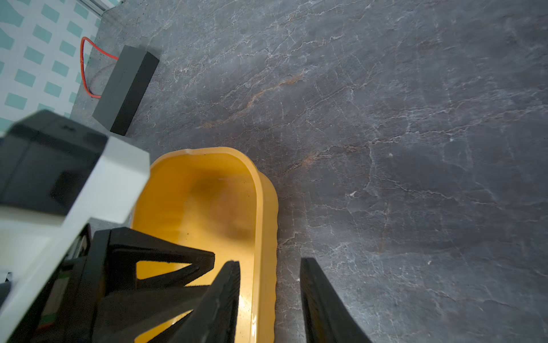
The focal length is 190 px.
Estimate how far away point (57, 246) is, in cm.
8.6
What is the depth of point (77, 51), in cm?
57.3
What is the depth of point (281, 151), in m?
0.231
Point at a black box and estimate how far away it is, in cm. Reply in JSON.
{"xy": [115, 111], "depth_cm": 37.2}
